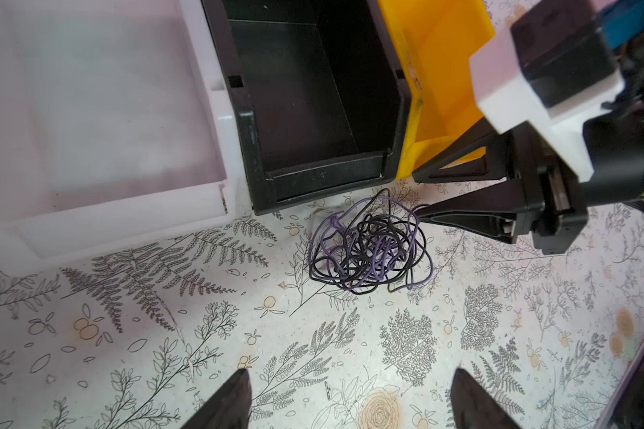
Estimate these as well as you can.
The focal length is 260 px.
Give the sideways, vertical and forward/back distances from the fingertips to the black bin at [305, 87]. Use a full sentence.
In gripper coordinates, the offset from the fingertips to the black bin at [305, 87] is 4.5 cm left, 8.7 cm up and 20.4 cm forward.
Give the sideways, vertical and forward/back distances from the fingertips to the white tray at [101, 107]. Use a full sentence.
In gripper coordinates, the offset from the fingertips to the white tray is 17.3 cm left, 7.7 cm up and 13.4 cm forward.
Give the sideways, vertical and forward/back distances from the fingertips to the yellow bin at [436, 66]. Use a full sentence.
In gripper coordinates, the offset from the fingertips to the yellow bin at [436, 66] is 8.8 cm right, 10.6 cm up and 26.5 cm forward.
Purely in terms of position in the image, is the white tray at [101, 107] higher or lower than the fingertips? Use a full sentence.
In the image, the white tray at [101, 107] appears higher than the fingertips.
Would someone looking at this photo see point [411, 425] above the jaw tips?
No.
